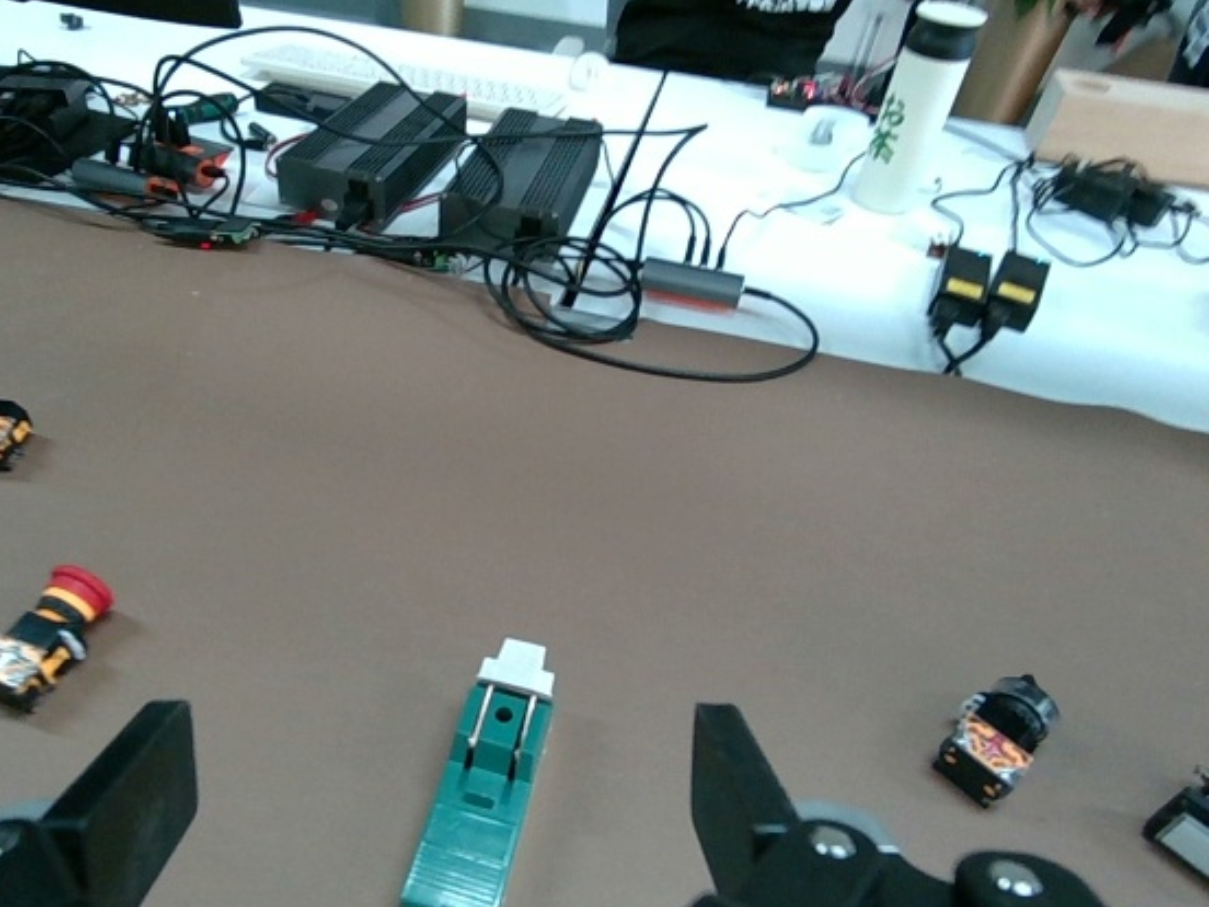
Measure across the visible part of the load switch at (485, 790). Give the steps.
Actual span ~ 4.4 cm
Opposite edges: (441, 777), (529, 803)
Apparent span = sqrt((529 - 441)**2 + (803 - 777)**2) = 92 px
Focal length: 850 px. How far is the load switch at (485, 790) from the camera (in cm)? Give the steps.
Distance = focal length * actual span / apparent span = 850 * 4.4 / 92 = 40.7 cm
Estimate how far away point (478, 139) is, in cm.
90.2
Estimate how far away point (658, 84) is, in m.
1.26
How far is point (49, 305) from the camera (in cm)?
72.9
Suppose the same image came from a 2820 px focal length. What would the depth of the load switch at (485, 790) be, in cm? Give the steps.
Distance = focal length * actual span / apparent span = 2820 * 4.4 / 92 = 134.9 cm
